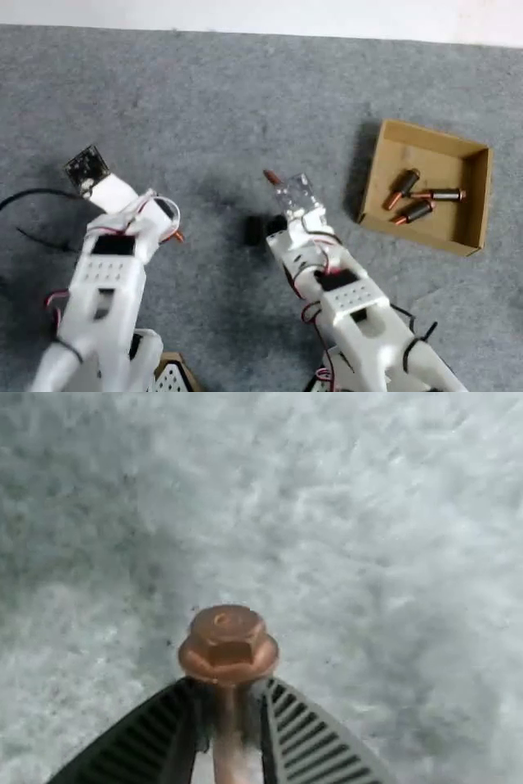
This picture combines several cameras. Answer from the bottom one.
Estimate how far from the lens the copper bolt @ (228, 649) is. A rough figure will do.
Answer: The depth is 11 centimeters.
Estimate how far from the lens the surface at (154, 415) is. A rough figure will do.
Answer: The depth is 17 centimeters.
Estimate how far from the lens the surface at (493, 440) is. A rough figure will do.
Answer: The depth is 23 centimeters.
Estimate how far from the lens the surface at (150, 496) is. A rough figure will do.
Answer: The depth is 17 centimeters.
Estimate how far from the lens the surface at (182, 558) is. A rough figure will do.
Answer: The depth is 17 centimeters.
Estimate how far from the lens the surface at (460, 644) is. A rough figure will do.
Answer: The depth is 21 centimeters.
